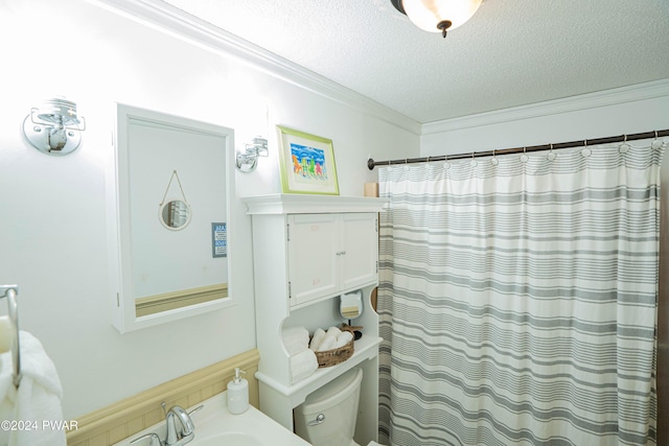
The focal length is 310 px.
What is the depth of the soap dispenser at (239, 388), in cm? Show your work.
Edges: (236, 367), (238, 414)
Actual size ≈ 20.3 cm
Size in the image = √((238 - 236)² + (414 - 367)²) = 47 px
Distance from the camera = focal length · actual size / size in the image = 310 · 20.3 / 47 = 133.9 cm
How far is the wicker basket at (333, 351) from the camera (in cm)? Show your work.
Edges: (314, 350), (354, 350)
Actual size ≈ 20.1 cm
Size in the image = 354 - 314 = 40 px
Distance from the camera = focal length · actual size / size in the image = 310 · 20.1 / 40 = 155.8 cm
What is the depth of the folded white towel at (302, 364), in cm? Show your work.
Edges: (310, 349), (291, 382)
Actual size ≈ 17.5 cm
Size in the image = √((310 - 291)² + (382 - 349)²) = 38 px
Distance from the camera = focal length · actual size / size in the image = 310 · 17.5 / 38 = 142.8 cm
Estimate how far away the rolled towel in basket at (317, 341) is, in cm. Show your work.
Edges: (322, 329), (311, 349)
Actual size ≈ 12.4 cm
Size in the image = √((322 - 311)² + (349 - 329)²) = 23 px
Distance from the camera = focal length · actual size / size in the image = 310 · 12.4 / 23 = 167.1 cm
